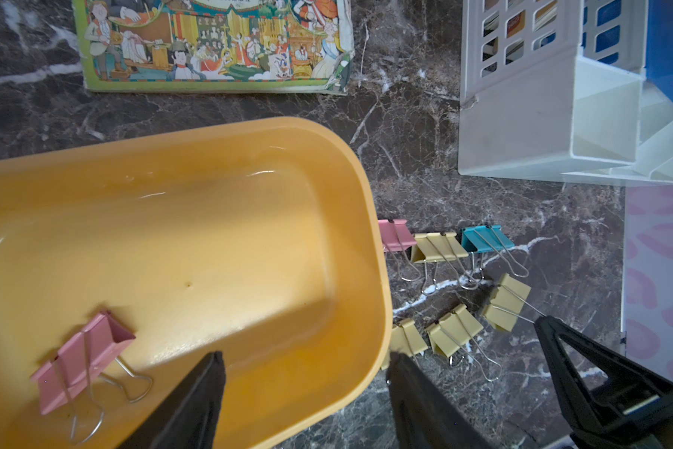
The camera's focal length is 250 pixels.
- Knock the yellow clip at (504, 300) into the pink binder clip at (95, 347): which way does the pink binder clip at (95, 347) go on camera, right or left?
- left
- Should a gripper that must stay clear of the pink binder clip at (95, 347) avoid moving right from the yellow clip at (504, 300), as seen by the camera?
- no
- Suppose someone insists the pink binder clip at (95, 347) is not farther from the camera than the yellow clip at (504, 300). Are they right or wrong?
- right
